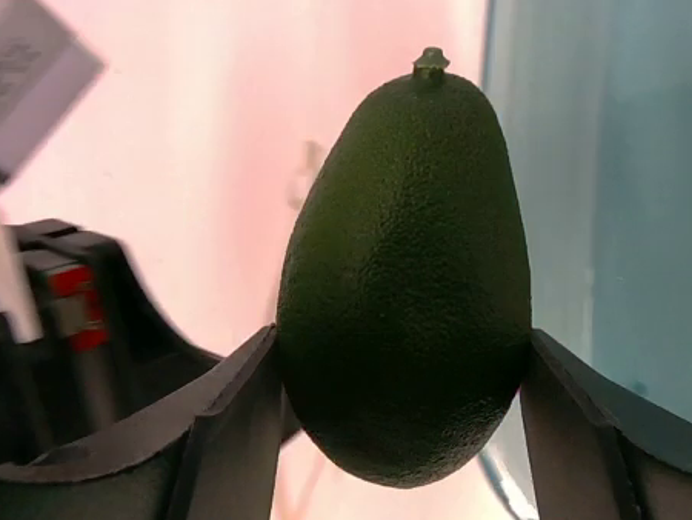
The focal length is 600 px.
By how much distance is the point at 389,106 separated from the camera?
0.118 metres

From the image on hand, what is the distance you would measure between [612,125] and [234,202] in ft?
0.910

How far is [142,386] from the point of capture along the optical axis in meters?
0.171

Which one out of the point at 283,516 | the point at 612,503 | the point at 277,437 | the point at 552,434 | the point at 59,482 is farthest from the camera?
the point at 283,516

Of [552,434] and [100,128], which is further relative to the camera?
[100,128]

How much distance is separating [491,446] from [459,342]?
24.9cm

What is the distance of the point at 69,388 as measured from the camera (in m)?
0.147

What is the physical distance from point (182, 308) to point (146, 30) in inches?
9.54

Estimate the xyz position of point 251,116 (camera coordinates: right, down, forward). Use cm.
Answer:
(-6.9, -10.7, 45.8)

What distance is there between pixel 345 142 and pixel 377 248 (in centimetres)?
2.6

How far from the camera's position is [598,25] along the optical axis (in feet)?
1.009

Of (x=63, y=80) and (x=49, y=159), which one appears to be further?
(x=49, y=159)

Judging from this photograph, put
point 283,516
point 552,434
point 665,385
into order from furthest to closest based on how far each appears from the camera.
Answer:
point 283,516, point 665,385, point 552,434

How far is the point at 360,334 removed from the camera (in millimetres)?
116

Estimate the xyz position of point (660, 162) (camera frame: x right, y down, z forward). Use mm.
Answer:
(158, -49, 287)

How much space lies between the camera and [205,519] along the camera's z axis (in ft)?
0.294

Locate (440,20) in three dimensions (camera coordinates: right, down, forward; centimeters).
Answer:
(5.8, -14.7, 36.5)

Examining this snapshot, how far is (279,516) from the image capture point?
431 millimetres

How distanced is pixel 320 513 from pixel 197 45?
36.8cm

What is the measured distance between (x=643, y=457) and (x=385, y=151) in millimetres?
70

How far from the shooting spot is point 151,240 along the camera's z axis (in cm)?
52.3

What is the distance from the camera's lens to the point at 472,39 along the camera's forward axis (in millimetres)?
352

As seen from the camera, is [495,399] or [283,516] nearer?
[495,399]
